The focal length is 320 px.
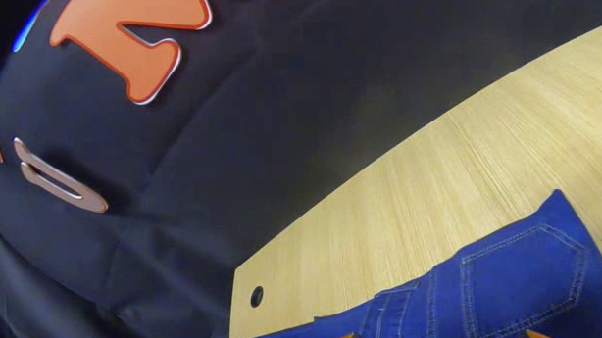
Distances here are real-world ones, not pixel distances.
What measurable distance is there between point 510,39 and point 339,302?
1.617 feet

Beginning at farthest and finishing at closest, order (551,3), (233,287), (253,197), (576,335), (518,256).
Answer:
(233,287) → (253,197) → (551,3) → (518,256) → (576,335)

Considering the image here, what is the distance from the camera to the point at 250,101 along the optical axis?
0.429m

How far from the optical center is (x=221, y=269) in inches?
29.29

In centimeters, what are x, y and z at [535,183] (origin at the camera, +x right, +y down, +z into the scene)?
(23.7, 1.2, 25.4)

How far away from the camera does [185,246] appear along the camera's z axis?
664mm

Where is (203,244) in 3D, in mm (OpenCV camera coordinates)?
(-232, 175, 671)

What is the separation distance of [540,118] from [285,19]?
1.143 feet

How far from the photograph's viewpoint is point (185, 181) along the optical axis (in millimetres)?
531

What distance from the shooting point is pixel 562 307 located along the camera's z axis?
13.6 centimetres

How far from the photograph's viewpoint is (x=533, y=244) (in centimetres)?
19.6

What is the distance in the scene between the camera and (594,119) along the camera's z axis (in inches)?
9.19

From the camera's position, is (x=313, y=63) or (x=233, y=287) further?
(x=233, y=287)

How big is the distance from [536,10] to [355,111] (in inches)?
12.69

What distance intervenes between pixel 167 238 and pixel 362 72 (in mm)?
543

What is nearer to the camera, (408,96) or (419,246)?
(419,246)

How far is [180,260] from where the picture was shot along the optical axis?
689 mm
